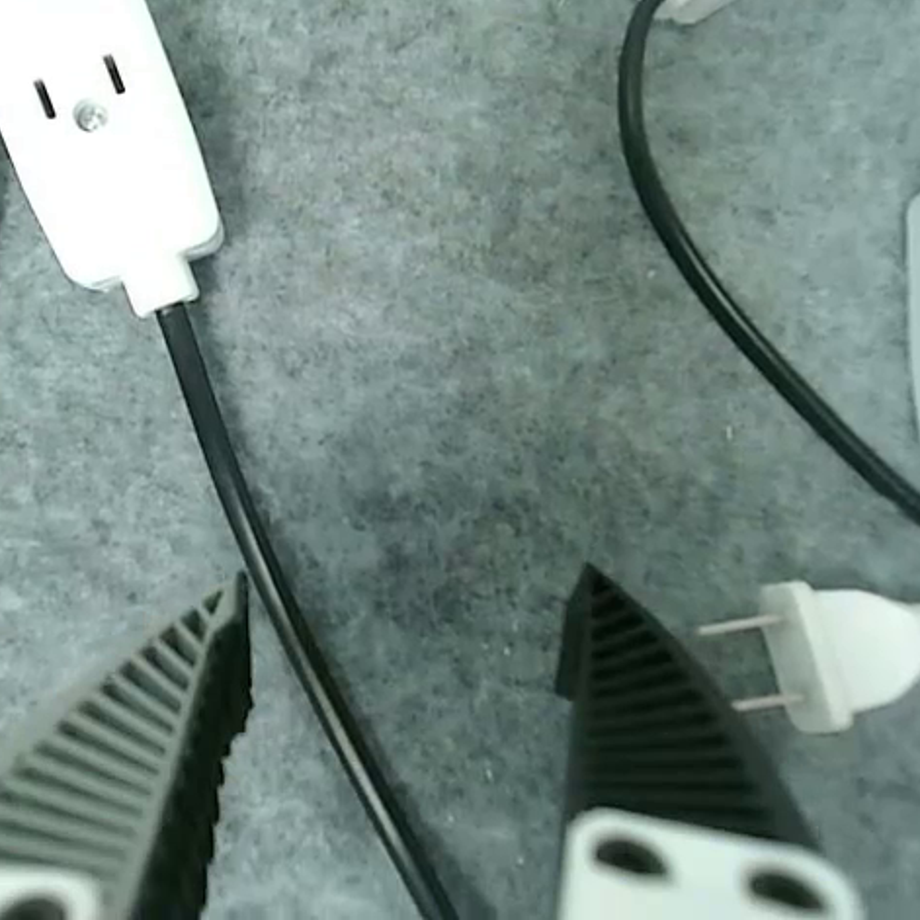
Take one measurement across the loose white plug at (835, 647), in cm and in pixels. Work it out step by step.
True span ≈ 2.3 cm
Endpoints: (828, 733), (841, 589)
Span in the image = sqrt((841 - 828)^2 + (733 - 589)^2) = 145 px
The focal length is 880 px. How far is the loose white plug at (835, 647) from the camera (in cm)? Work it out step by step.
Depth = focal length * true span / span in the image = 880 * 2.3 / 145 = 14.0 cm
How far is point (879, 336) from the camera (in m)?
0.161
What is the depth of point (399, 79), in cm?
16.9
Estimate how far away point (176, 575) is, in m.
0.157
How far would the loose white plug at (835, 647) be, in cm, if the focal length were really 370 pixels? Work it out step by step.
Depth = focal length * true span / span in the image = 370 * 2.3 / 145 = 5.9 cm
